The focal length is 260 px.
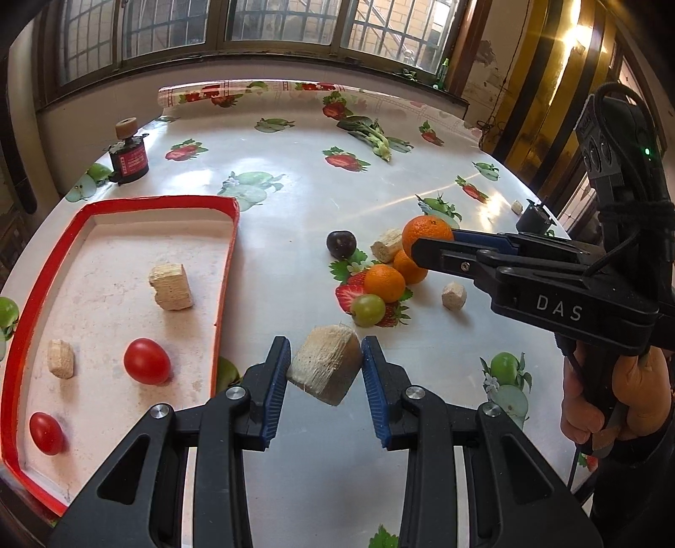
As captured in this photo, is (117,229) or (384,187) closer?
(117,229)

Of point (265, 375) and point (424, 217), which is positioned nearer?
point (265, 375)

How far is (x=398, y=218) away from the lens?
314 millimetres

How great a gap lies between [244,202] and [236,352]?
0.181 m

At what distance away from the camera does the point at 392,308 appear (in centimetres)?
22.6

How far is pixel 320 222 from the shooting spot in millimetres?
282

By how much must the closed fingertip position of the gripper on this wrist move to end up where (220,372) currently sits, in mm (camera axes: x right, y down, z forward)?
(-73, 33, 34)

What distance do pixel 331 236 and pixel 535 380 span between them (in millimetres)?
272

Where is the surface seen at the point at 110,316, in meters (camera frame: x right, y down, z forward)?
(-0.182, 0.034, 0.164)

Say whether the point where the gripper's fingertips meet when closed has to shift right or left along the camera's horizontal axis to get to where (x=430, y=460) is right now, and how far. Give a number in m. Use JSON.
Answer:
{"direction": "right", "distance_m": 0.026}

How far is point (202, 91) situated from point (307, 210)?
396 mm

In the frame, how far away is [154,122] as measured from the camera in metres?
0.410

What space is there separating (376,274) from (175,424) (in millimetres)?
181

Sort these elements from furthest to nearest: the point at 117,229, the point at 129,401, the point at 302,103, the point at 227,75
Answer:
the point at 227,75 → the point at 302,103 → the point at 117,229 → the point at 129,401

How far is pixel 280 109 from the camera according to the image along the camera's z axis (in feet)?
1.665

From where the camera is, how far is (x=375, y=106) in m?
0.543

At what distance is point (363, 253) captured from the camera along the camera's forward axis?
26.4cm

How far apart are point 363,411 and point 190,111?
2.137 ft

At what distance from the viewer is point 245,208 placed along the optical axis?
27.8 centimetres

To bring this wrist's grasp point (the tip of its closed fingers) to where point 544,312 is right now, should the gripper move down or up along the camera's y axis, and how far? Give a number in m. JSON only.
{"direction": "up", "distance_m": 0.021}

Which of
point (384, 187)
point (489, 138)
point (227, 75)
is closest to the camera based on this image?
point (384, 187)

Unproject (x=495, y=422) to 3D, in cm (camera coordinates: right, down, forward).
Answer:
(5.0, 4.3, 5.5)

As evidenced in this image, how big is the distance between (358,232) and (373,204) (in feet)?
0.219

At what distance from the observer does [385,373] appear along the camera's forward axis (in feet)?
0.286

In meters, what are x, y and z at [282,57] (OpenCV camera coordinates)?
(-0.202, -1.057, 0.914)

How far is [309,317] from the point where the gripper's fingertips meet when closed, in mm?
77

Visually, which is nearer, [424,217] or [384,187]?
[424,217]
